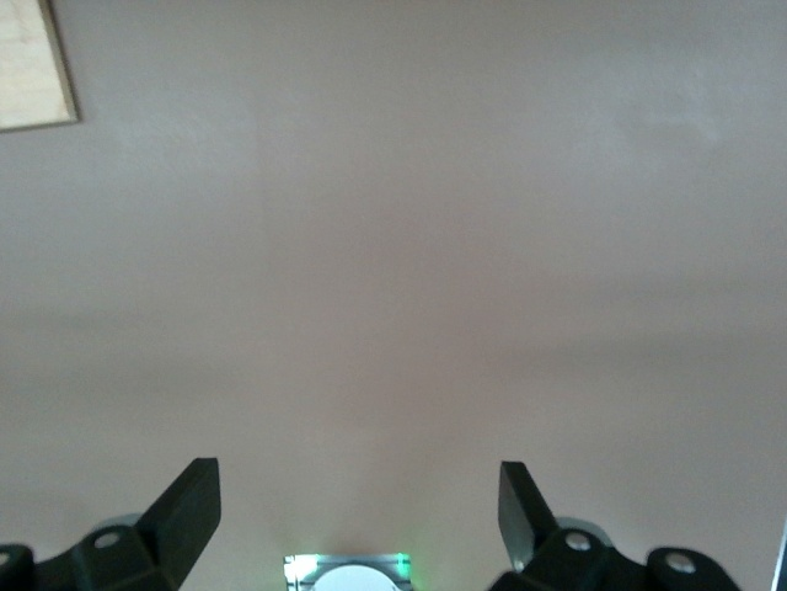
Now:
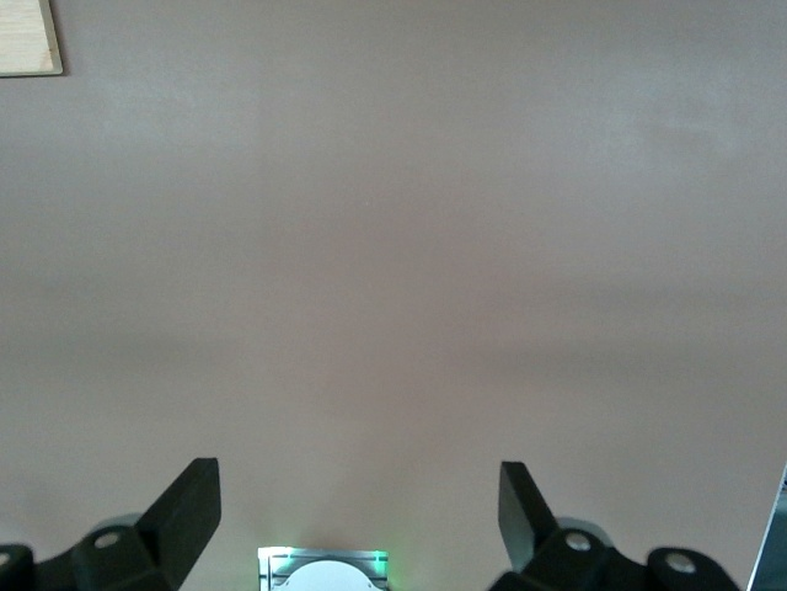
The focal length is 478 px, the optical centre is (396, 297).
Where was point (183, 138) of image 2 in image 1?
[189, 170]
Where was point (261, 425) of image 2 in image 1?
[278, 436]
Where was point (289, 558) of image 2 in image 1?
[315, 565]
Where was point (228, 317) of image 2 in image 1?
[240, 334]
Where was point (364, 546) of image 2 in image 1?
[386, 549]
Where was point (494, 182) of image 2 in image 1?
[484, 189]
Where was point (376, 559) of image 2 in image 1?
[399, 562]
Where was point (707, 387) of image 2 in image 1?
[713, 373]
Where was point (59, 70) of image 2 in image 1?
[74, 118]
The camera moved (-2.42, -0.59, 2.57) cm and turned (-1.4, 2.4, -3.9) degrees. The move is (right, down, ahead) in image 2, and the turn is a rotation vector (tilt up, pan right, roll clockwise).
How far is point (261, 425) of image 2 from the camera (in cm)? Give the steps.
In image 1: (278, 436)
Lens distortion: small
With the camera's turn undone = (278, 436) rotated by (1.4, -2.4, 3.9) degrees = (249, 416)
Shift in x = 249 − 261 = -12 px
Pixels from centre = 249 − 396 = -147 px
Depth = (focal length × move right − pixels from centre × move ahead) ÷ shift = (478 × (-2.42) − (-147) × 2.57) ÷ (-12) = (-1156.76 − (-377.79)) ÷ (-12) = -778.97 ÷ (-12) = 64.9 cm
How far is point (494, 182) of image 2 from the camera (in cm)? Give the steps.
In image 1: (484, 189)
Lens distortion: small
With the camera's turn undone = (484, 189) rotated by (1.4, -2.4, 3.9) degrees = (471, 183)
Shift in x = 471 − 494 = -23 px
Pixels from centre = 471 − 396 = 75 px
Depth = (focal length × move right − pixels from centre × move ahead) ÷ shift = (478 × (-2.42) − 75 × 2.57) ÷ (-23) = (-1156.76 − 192.75) ÷ (-23) = -1349.51 ÷ (-23) = 58.7 cm
